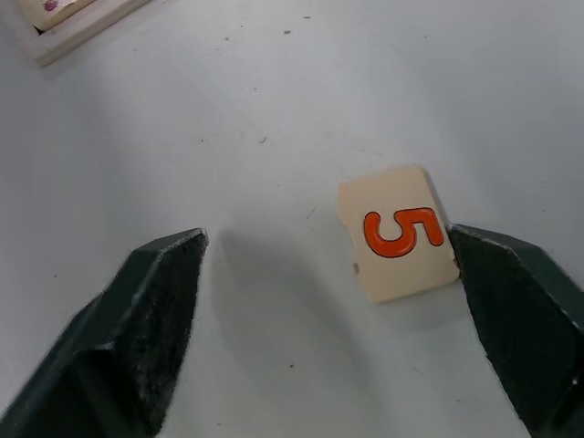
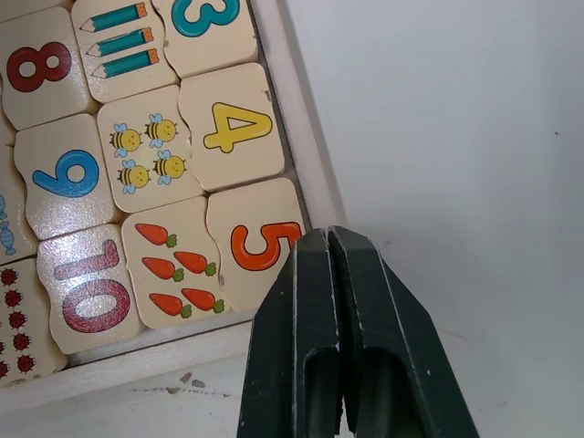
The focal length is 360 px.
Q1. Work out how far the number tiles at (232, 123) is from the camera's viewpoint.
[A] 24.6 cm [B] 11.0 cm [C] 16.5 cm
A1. [B]

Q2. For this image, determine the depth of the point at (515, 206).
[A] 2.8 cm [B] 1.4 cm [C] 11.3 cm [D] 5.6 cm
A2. [C]

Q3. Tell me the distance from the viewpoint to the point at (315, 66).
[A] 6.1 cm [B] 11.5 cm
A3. [B]

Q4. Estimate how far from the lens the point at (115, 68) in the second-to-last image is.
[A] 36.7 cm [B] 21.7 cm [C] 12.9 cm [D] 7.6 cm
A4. [C]

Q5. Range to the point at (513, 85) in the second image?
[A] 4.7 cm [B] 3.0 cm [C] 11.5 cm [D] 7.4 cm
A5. [C]

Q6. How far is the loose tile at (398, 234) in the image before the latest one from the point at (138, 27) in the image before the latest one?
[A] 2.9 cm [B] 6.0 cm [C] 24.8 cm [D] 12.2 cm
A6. [D]

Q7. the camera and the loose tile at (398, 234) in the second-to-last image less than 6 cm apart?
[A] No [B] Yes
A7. [A]

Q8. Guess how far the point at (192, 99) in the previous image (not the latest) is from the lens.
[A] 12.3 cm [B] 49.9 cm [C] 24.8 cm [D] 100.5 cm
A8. [A]

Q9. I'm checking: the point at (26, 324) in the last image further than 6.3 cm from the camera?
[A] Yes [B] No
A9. [A]

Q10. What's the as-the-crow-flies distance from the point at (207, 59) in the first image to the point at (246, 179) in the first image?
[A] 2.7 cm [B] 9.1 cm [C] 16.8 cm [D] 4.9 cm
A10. [D]

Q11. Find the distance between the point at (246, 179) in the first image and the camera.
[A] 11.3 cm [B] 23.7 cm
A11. [A]

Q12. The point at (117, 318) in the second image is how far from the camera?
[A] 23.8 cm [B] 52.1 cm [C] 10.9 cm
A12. [C]

